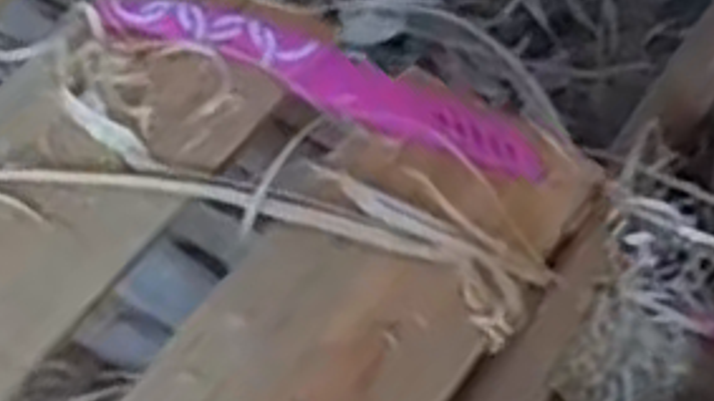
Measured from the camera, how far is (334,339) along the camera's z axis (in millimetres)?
515

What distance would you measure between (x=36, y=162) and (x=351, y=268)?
125 millimetres

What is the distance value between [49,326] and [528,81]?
1.708ft

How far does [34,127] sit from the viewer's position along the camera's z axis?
560mm

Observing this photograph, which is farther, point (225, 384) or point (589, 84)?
point (589, 84)

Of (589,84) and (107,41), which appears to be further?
(589,84)

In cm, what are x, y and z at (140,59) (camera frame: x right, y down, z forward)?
(-8.5, -5.6, 57.8)

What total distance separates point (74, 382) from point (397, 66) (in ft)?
1.145

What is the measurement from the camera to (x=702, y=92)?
95.6 centimetres

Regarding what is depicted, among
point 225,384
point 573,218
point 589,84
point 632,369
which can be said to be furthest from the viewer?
point 589,84

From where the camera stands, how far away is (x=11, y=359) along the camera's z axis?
19.79 inches

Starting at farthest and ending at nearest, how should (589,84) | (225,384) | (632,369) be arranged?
(589,84), (632,369), (225,384)

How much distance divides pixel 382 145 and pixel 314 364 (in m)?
0.097

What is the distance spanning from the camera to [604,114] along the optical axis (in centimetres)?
99.9

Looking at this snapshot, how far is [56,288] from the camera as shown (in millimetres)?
522

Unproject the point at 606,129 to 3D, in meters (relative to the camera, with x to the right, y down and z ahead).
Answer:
(0.172, -0.048, 1.002)

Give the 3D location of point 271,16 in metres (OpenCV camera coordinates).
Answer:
(-0.035, -0.075, 0.596)

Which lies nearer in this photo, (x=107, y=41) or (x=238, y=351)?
(x=238, y=351)

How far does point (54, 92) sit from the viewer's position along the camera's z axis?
1.855 feet

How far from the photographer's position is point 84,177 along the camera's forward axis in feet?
1.790

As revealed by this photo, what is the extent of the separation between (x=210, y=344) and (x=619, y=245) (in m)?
0.384

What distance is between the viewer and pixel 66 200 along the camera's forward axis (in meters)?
0.541

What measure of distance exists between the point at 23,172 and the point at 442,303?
0.532 feet
